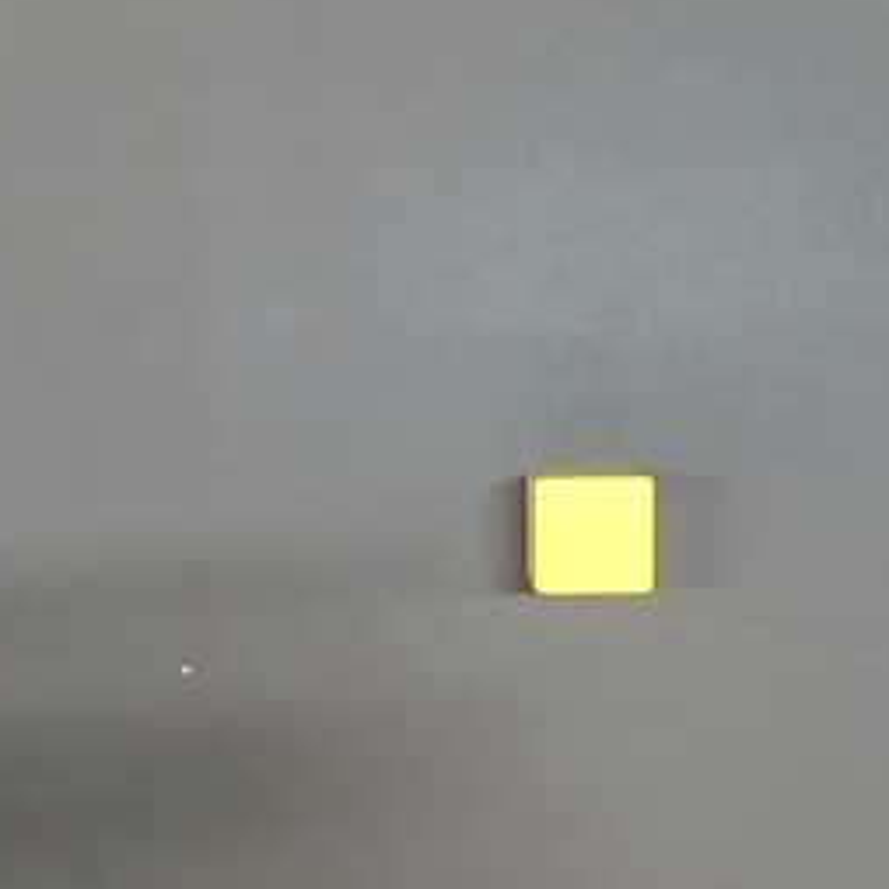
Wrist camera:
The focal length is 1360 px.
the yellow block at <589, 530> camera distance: 22.1in
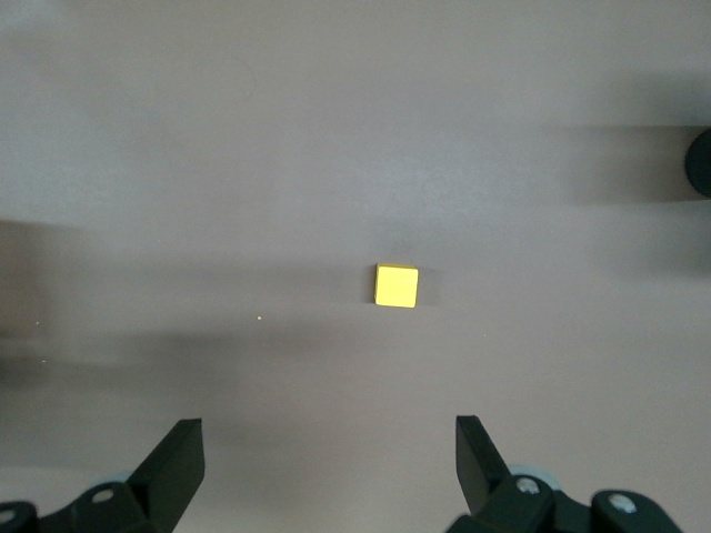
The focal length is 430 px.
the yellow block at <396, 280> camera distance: 21.1in
